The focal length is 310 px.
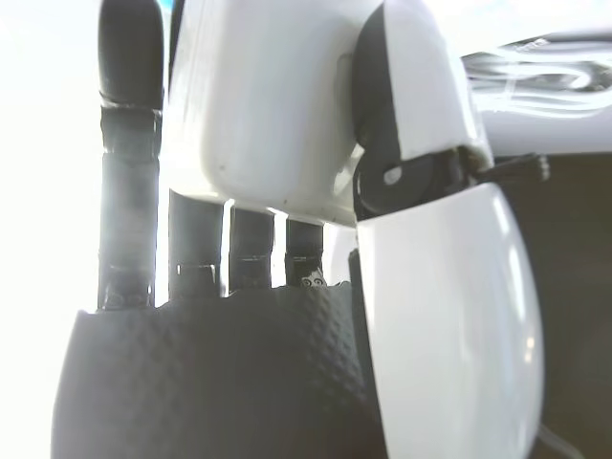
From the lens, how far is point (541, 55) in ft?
0.73

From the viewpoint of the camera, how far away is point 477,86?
0.838 feet

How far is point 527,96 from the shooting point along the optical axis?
0.25 m

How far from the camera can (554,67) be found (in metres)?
0.23
